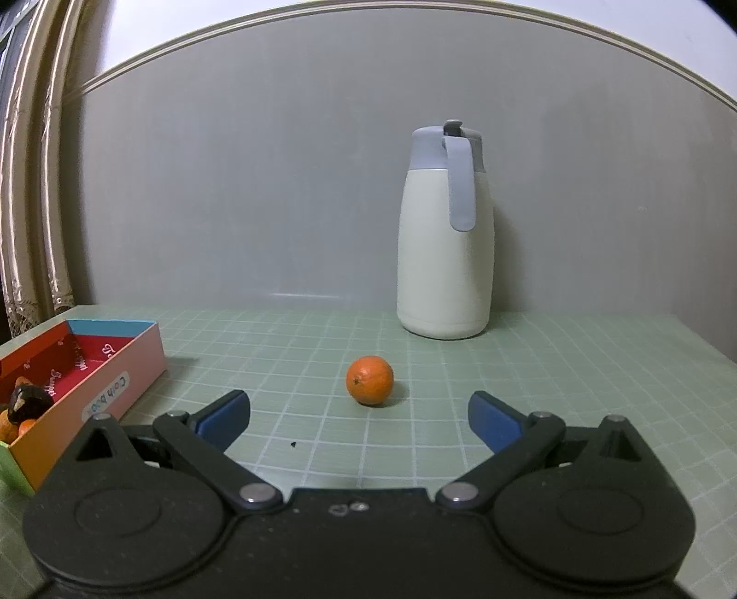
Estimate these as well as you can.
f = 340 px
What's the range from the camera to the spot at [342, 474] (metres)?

Roughly 0.216 metres from the viewpoint.

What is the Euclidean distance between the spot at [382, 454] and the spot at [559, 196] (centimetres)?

My estimate is 48.3 centimetres.

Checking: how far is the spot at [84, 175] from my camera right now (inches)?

It's about 22.0 inches away.

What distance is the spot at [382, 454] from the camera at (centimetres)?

Its depth is about 23.5 centimetres.

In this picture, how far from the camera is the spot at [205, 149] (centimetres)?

The depth is 51.9 centimetres.

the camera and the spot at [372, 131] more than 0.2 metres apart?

Yes.

